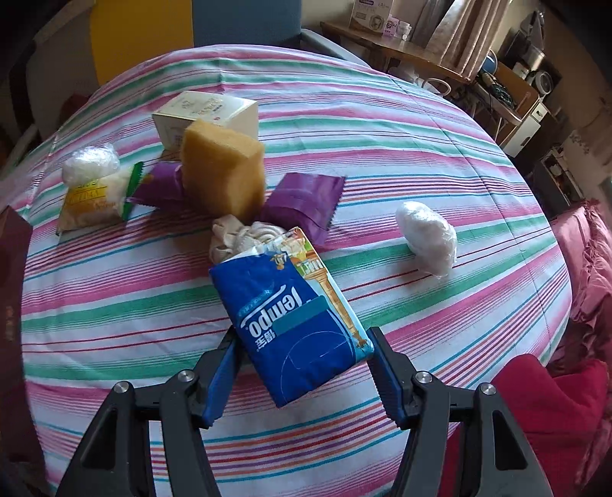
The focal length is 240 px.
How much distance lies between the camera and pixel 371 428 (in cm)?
12.1

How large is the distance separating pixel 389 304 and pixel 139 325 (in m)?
0.178

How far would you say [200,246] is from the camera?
6.33 inches

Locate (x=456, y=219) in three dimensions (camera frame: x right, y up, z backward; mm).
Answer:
(160, 51, -207)

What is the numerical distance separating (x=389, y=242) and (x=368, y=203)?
1.60 inches

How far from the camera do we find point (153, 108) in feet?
0.733

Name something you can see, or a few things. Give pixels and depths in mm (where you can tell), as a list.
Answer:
- upright tan sponge (224, 176): 125 mm
- purple wrapper (160, 183): 144 mm
- yellow snack bag (89, 202)
- cream box (207, 115): 157 mm
- blue Tempo tissue pack (294, 320): 96 mm

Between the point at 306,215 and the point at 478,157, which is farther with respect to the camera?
the point at 478,157

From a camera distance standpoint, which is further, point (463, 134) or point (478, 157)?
point (463, 134)

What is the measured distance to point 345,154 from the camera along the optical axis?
221 mm

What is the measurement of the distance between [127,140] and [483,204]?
46.1 cm

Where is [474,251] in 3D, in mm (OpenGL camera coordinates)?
(172, 16, -193)

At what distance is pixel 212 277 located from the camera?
10.7 cm

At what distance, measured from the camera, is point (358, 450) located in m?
0.114

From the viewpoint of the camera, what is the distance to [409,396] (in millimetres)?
67

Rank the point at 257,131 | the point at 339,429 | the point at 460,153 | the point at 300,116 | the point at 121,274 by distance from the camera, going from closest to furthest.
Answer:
the point at 339,429
the point at 121,274
the point at 257,131
the point at 300,116
the point at 460,153

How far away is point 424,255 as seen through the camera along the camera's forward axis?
0.528ft

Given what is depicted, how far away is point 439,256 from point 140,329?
0.221m
